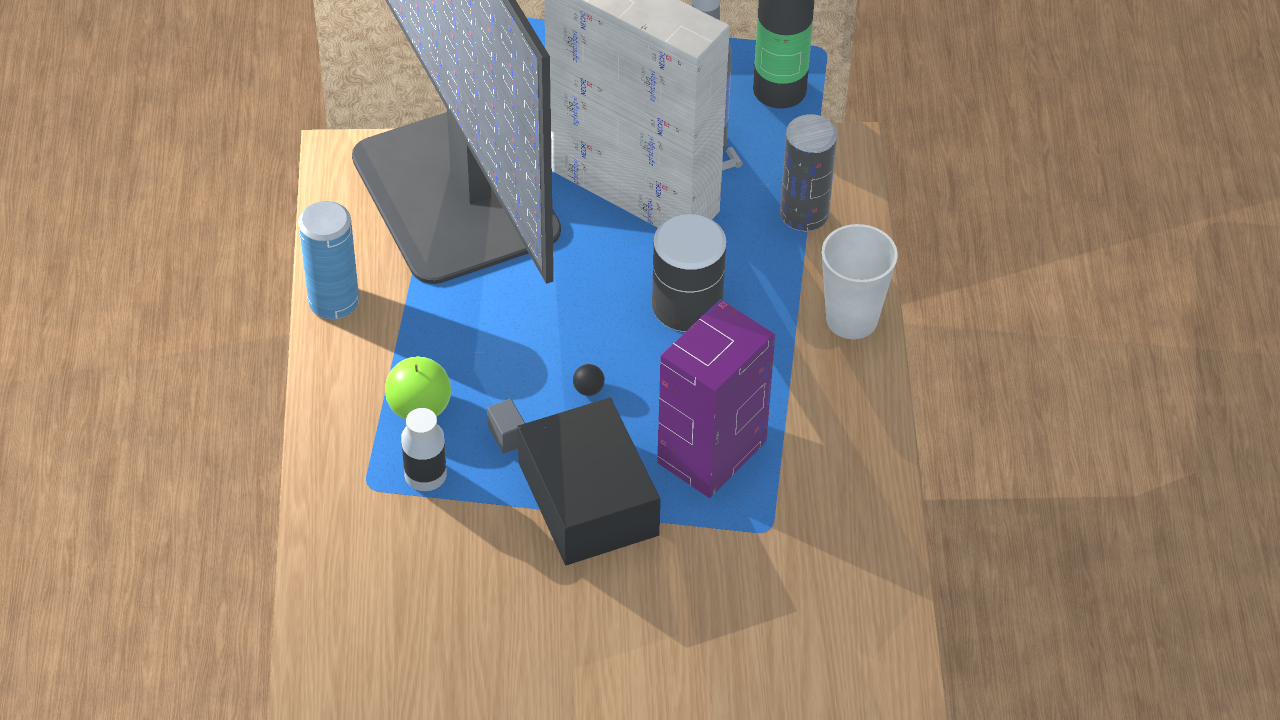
I need the actual distance from the bottle near (x=423, y=451) to the box near (x=588, y=481), not the on-screen one. Give it in meters.

0.17 metres.

Estimate the distance from the camera to the ball near (x=588, y=380). Give it in meters.

2.85 metres.

camera to the box near (x=588, y=481) distance pls
Give it in meters.

2.73 metres.

How far does the can near (x=329, y=259) sit from the point at (x=450, y=407), in meters?

0.19 metres.

Depth to the can near (x=329, y=259), please. Give it in meters.

2.85 metres.

depth of the bottle near (x=423, y=451)
Give it in meters.

2.75 metres.

In the actual world, the ball near (x=588, y=380) is how far from the point at (x=693, y=227), in meters?

0.19 metres.

Taking 1 metre as the threshold, is the point at (x=759, y=45) beyond it from the camera? Answer yes or no.

Yes.

